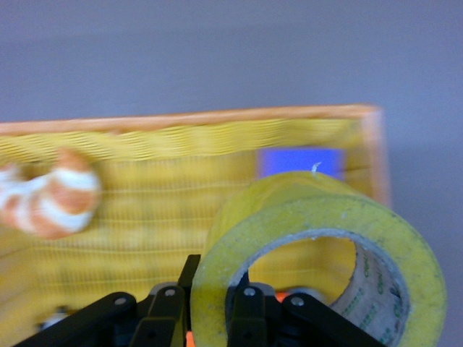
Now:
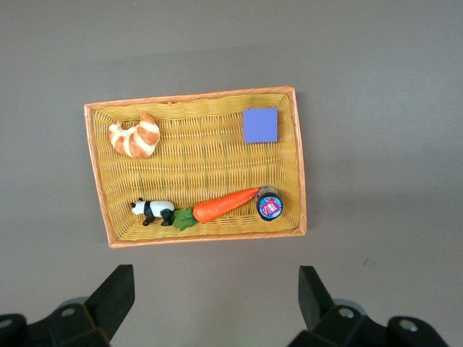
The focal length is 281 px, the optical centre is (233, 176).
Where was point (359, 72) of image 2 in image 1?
out of view
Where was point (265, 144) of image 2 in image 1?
hidden
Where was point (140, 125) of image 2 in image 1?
[56, 175]
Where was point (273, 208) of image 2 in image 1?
out of view
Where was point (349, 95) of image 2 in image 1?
[450, 122]
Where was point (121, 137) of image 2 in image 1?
[14, 199]
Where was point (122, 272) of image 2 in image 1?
on the gripper
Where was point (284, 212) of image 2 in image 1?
hidden
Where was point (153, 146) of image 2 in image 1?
[80, 216]
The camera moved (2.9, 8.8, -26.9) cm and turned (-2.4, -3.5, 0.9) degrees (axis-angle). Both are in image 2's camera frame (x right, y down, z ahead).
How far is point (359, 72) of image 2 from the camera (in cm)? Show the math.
Match in image 1: out of view, so can't triangulate
Estimated depth ≈ 55.8 cm
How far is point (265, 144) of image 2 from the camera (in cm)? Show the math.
Match in image 1: hidden, so can't triangulate
Estimated depth ≈ 57.2 cm
